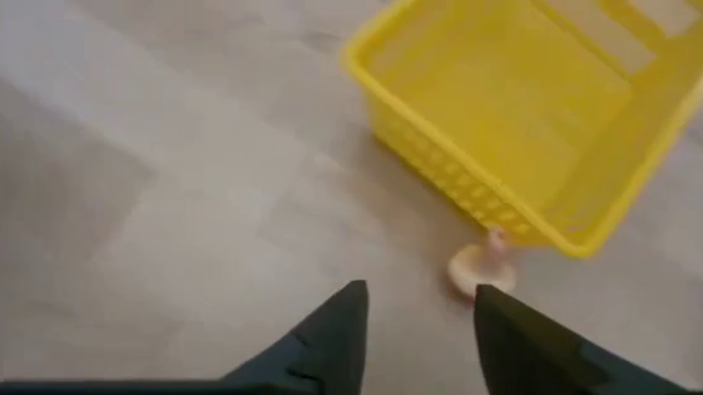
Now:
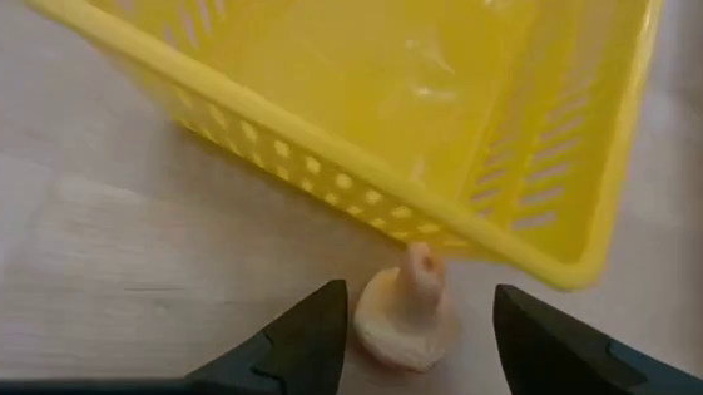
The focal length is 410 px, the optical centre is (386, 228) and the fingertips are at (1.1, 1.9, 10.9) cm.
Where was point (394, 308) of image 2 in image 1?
[476, 264]
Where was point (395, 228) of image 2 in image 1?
[485, 218]
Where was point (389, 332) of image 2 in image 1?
[471, 277]
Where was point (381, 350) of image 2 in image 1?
[464, 286]
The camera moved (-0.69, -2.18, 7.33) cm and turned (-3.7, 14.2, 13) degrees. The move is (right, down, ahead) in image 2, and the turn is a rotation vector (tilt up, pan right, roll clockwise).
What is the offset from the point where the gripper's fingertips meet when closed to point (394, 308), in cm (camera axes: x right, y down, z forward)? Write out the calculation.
Match in image 1: (476, 264)
Lens distortion: small
Without the rotation = (476, 264) rotated by (3.7, -14.2, -13) degrees = (376, 228)
Disparity in y = 228 - 308 = -80 px
Pixels from centre = 228 - 228 = 0 px
Depth = (focal length × move down - pixels from centre × move ahead) / disparity = (410 × (-2.18) - 0 × 7.33) / (-80) = (-893.8 - 0) / (-80) = -893.8 / (-80) = 11.2 cm
Right of the camera = (x - centre x) × depth / focal length = (394 - 386) × 11.2 / 410 = 0.2 cm
Down from the camera = (y - centre y) × depth / focal length = (308 - 228) × 11.2 / 410 = 2.2 cm
Offset = (right, down, depth) - fingertips = (0.2, 2.2, 11.2) - (1.1, 1.9, 10.9) = (-0.9, 0.3, 0.3) cm
Would closing now pinch that exact spot? yes
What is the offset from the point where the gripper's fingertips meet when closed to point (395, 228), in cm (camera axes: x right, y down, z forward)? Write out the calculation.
Match in image 1: (485, 218)
Lens distortion: small
Without the rotation = (485, 218) rotated by (3.7, -14.2, -13) degrees = (375, 182)
Disparity in y = 182 - 228 = -46 px
Pixels from centre = 182 - 228 = -46 px
Depth = (focal length × move down - pixels from centre × move ahead) / disparity = (410 × (-2.18) - (-46) × 7.33) / (-46) = (-893.8 - (-337.18)) / (-46) = -556.62 / (-46) = 12.1 cm
Right of the camera = (x - centre x) × depth / focal length = (395 - 386) × 12.1 / 410 = 0.3 cm
Down from the camera = (y - centre y) × depth / focal length = (228 - 228) × 12.1 / 410 = 0.0 cm
Offset = (right, down, depth) - fingertips = (0.3, 0.0, 12.1) - (1.1, 1.9, 10.9) = (-0.8, -1.9, 1.2) cm
Would closing now pinch that exact spot? no
